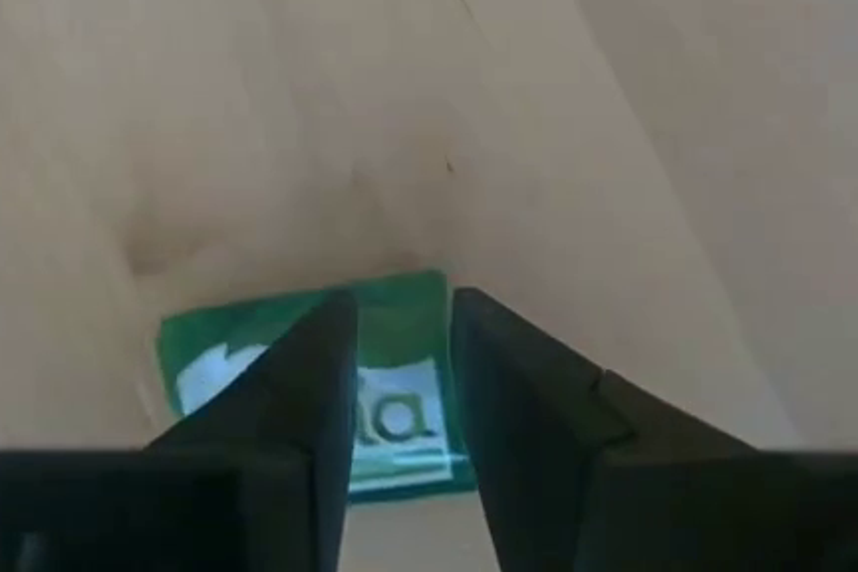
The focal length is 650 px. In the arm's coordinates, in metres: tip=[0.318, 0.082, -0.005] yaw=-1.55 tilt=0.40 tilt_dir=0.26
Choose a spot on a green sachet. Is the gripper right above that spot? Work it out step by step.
Green sachet: at (400, 382)
Spot straight below the gripper: (407, 320)
Offset right in the picture ≈ -0.001 m
Offset up in the picture ≈ -0.011 m
Picture right, in the arm's axes = (cos(yaw), sin(yaw)) = (cos(-1.55), sin(-1.55)) = (0.021, -1.000)
Picture up, in the arm's axes = (-sin(yaw), cos(yaw)) = (1.000, 0.021)
Move = offset right × picture right + offset up × picture up = -0.001 × (0.021, -1.000) + (-0.011) × (1.000, 0.021) = (-0.011, 0.001) m
New position = tip + move = (0.318, 0.082) + (-0.011, 0.001) = (0.307, 0.083) m
Distance to move = √((-0.011)² + 0.001²) = 0.011 m
Lined up (within 0.02 m)? 0.011 < 0.02, so yes
